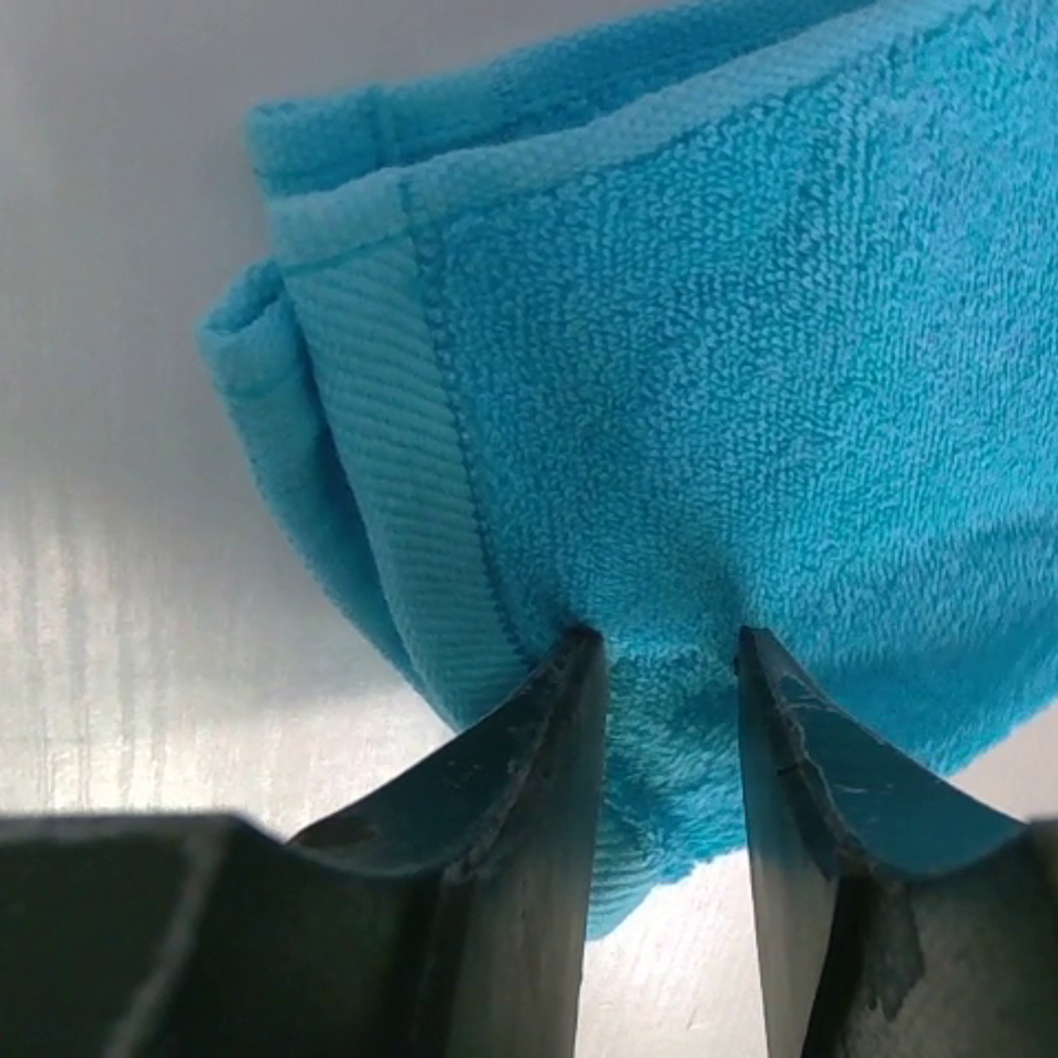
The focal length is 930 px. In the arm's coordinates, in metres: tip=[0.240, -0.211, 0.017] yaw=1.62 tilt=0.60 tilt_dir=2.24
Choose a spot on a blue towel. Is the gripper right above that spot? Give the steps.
Blue towel: at (856, 325)
Spot straight below the gripper: (648, 621)
Error right in the image ≈ 0.030 m
Error up in the image ≈ 0.047 m
Image right, in the arm's axes = (cos(yaw), sin(yaw)) = (cos(1.62), sin(1.62)) = (-0.049, 0.999)
Image up, in the arm's axes = (-sin(yaw), cos(yaw)) = (-0.999, -0.049)
Move = error right · image right + error up · image up = 0.030 · (-0.049, 0.999) + 0.047 · (-0.999, -0.049) = (-0.048, 0.028) m
Target = tip + move = (0.240, -0.211) + (-0.048, 0.028) = (0.192, -0.183) m
Length of the move = √((-0.048)² + 0.028²) = 0.056 m
Lined up (within 0.02 m)? 0.056 ≥ 0.02, so no
